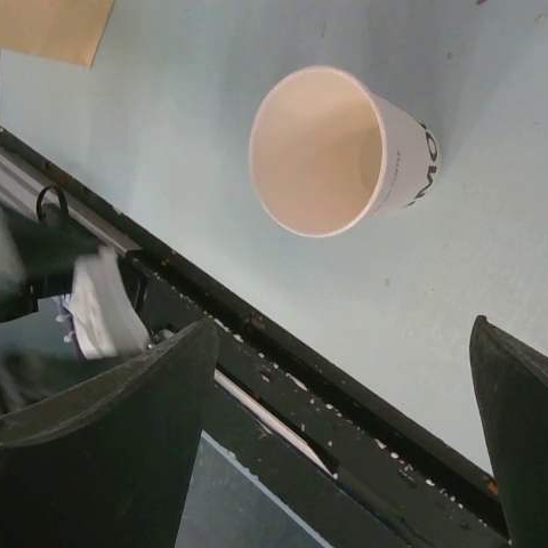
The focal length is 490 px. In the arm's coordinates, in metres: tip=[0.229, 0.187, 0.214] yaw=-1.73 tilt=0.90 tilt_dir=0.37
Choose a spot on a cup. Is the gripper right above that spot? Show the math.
Cup: at (344, 154)
Where the gripper would land: (512, 261)
Gap right in the picture: about -0.109 m
Gap up in the picture: about 0.070 m
Picture right, in the arm's axes = (cos(yaw), sin(yaw)) = (cos(-1.73), sin(-1.73)) = (-0.159, -0.987)
Picture up, in the arm's axes = (-sin(yaw), cos(yaw)) = (0.987, -0.159)
Move = gap right * picture right + gap up * picture up = -0.109 * (-0.159, -0.987) + 0.070 * (0.987, -0.159) = (0.086, 0.096) m
Goal = tip + move = (0.229, 0.187) + (0.086, 0.096) = (0.315, 0.283) m
Distance to move = sqrt(0.086^2 + 0.096^2) = 0.129 m
Lined up (within 0.02 m)? 0.129 >= 0.02, so no
